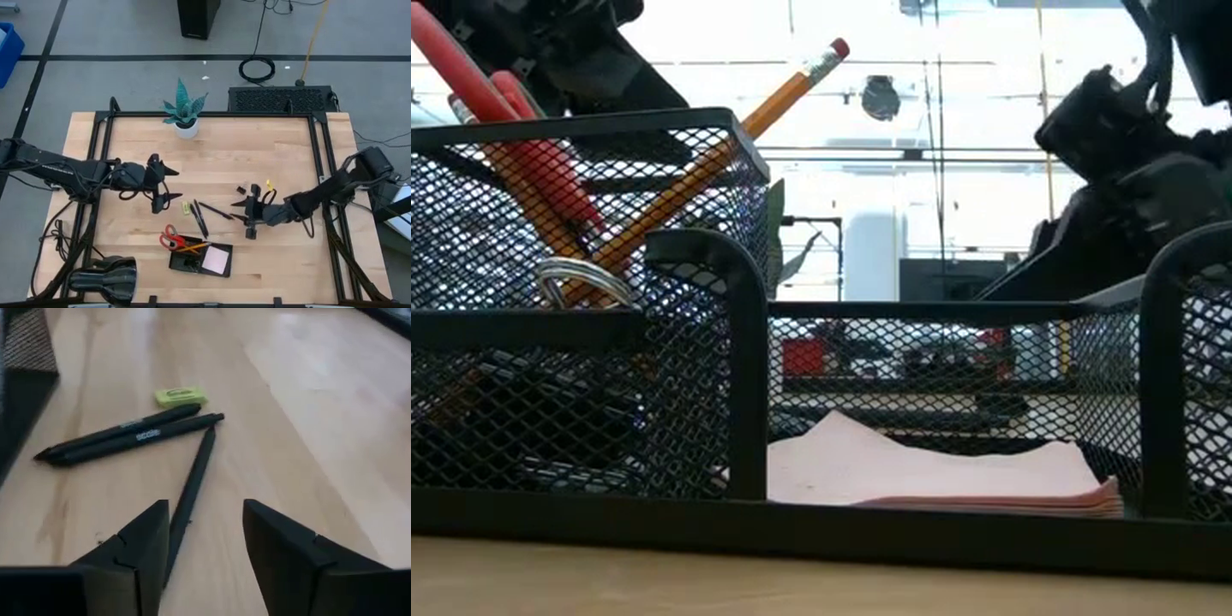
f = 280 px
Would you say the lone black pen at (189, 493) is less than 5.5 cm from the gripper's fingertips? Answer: Nope
